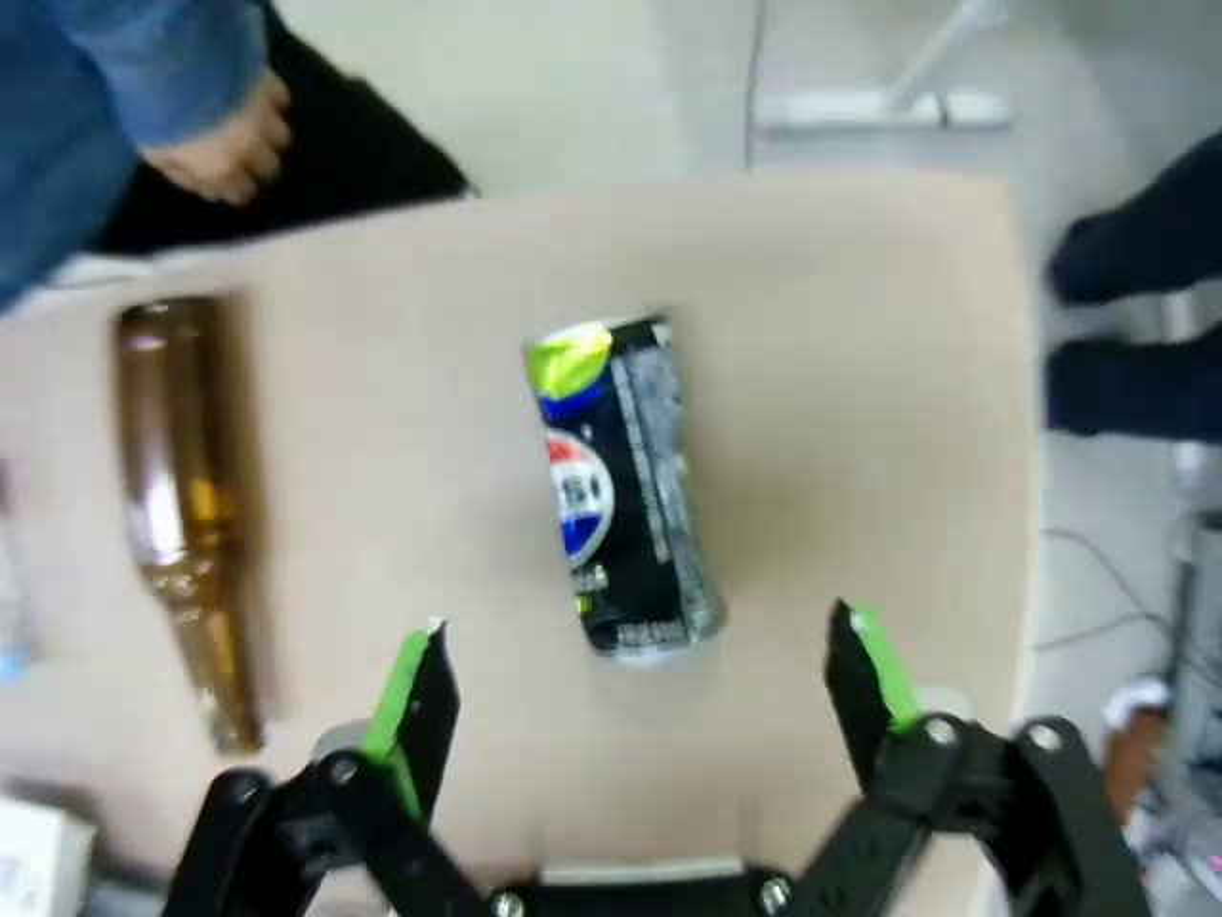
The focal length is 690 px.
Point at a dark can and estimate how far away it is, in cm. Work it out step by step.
Location: (604, 381)
Edges: (593, 323), (654, 652)
Size in the image = √((654 - 593)² + (652 - 323)²) = 335 px
Actual size ≈ 10.8 cm
Depth = focal length · actual size / size in the image = 690 · 10.8 / 335 = 22.2 cm
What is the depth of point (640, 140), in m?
1.012
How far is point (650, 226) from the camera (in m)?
0.256
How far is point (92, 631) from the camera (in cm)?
29.5
